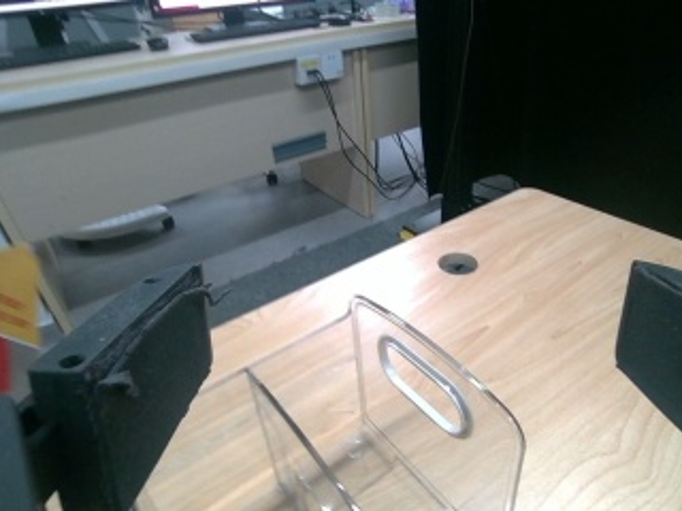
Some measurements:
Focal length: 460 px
Report the depth value at the point at 550,365. Answer: about 0.422 metres
Ranking the point at 280,171 and the point at 399,490 by distance from the camera, which comes out farther? Answer: the point at 280,171
Depth of the point at 96,437 from the viewer? Answer: about 0.062 metres
depth check: the point at 186,477 vs the point at 158,88, which is farther Answer: the point at 158,88
what is distance of the point at 182,147 to the camera Answer: about 1.456 metres
